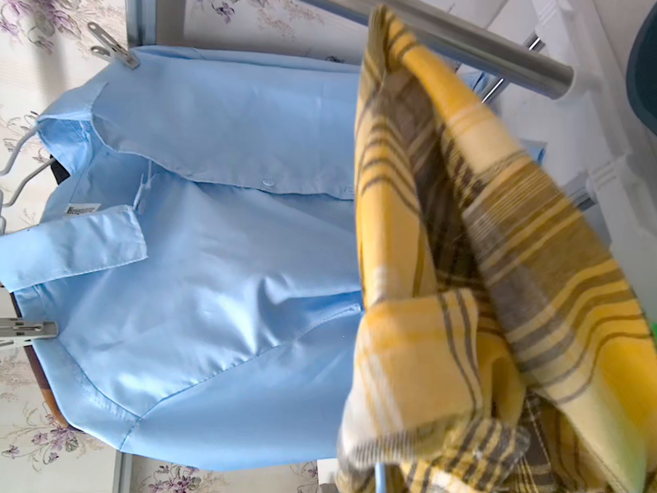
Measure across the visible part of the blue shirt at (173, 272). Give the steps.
Physical span ≈ 40.2 cm
Edge pixels: (159, 458), (190, 49)
Span in the image = √((190 - 159)² + (458 - 49)²) = 410 px
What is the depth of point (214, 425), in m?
0.329
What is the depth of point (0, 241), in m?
0.305
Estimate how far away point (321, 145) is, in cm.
46.7
